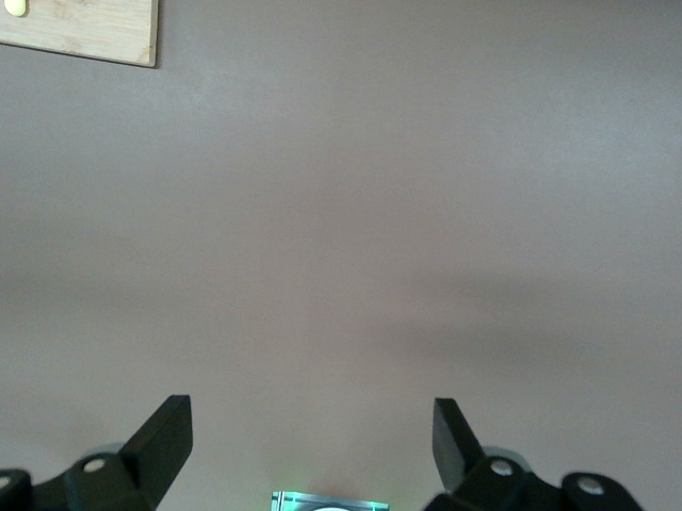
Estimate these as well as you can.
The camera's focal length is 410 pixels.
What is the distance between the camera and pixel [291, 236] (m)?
approx. 0.578 metres

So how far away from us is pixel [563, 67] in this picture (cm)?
approx. 52.4 centimetres

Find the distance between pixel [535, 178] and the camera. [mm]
approx. 557 millimetres

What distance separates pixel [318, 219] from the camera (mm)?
approx. 572 millimetres

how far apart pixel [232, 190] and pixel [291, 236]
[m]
approx. 0.102 metres

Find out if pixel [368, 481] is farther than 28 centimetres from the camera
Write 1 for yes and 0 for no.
1

